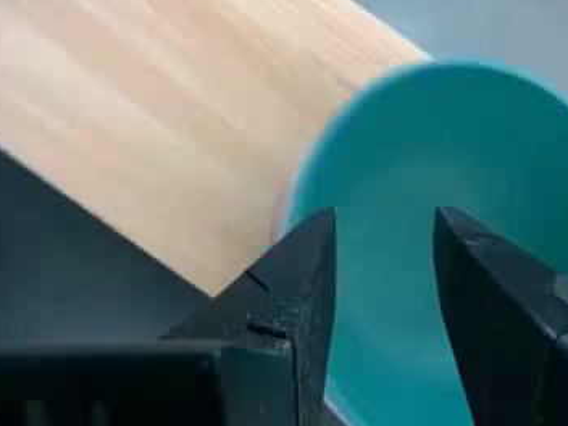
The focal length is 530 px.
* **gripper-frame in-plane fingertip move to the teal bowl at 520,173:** Right 8.1 centimetres; down 5.5 centimetres
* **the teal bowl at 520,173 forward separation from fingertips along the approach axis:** 16.3 centimetres
